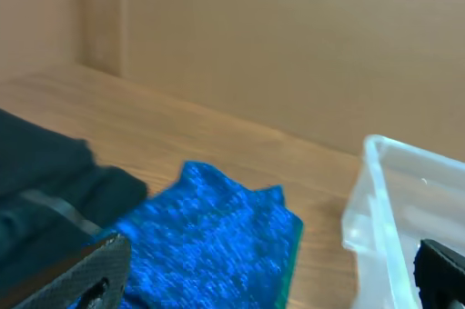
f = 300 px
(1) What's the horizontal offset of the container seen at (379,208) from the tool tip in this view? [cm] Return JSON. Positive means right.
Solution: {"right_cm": 10.1}
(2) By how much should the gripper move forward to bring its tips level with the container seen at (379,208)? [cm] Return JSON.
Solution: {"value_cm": 15.3}
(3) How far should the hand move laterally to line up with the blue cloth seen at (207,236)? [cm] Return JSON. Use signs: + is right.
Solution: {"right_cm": -6.4}
